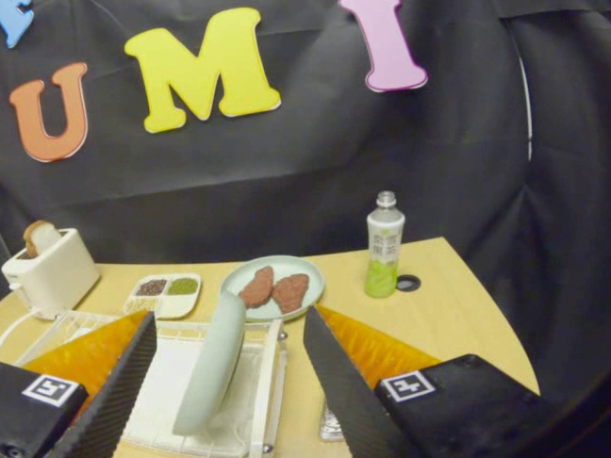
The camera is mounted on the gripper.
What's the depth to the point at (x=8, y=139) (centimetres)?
It's roughly 54.9 centimetres from the lens.
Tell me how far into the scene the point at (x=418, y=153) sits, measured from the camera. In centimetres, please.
Looks like 71.3 centimetres.
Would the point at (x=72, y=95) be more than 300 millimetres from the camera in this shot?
Yes.
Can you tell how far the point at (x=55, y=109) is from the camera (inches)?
I'd say 21.5 inches.
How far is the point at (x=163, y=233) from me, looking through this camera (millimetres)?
Roughly 757 millimetres.
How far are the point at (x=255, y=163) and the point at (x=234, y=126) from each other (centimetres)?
Close to 11.2 centimetres.
